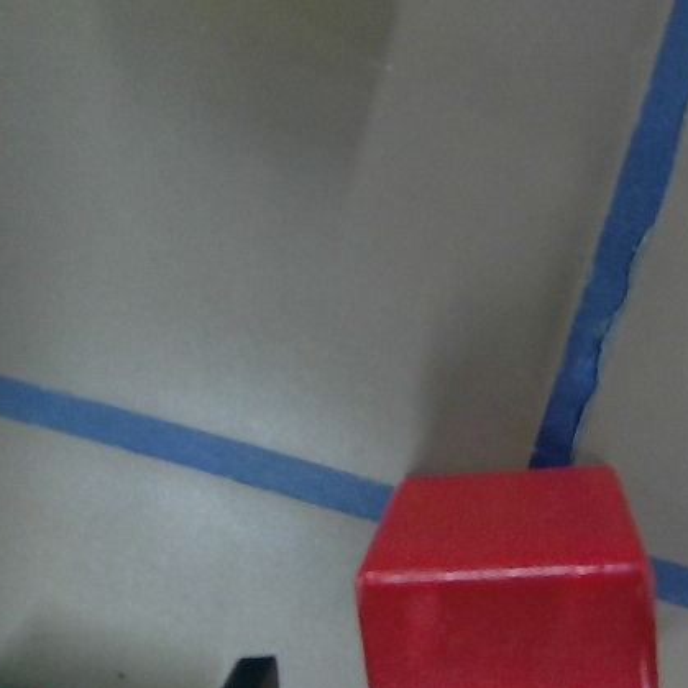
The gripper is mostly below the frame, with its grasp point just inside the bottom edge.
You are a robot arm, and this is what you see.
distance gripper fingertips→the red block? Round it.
4 cm
